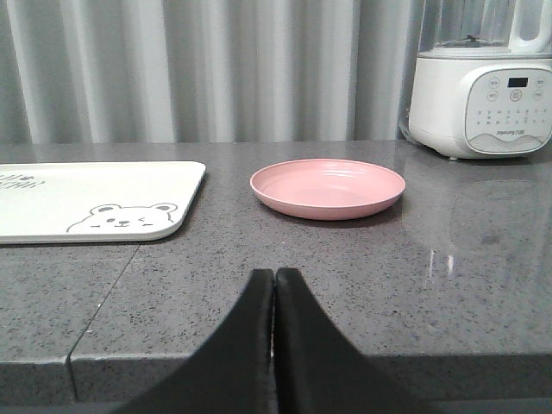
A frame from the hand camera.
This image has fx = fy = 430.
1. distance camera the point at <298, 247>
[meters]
Somewhere near 0.438 meters.
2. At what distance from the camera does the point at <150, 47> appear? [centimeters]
84.2 centimeters, roughly.
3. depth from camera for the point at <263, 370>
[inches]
The point at <263, 370> sits about 2.8 inches away.
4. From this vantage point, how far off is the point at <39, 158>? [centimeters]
I'd say 78.6 centimeters.
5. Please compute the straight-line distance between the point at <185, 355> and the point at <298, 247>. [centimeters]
It's about 17.8 centimeters.
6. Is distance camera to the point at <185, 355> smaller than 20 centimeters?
no
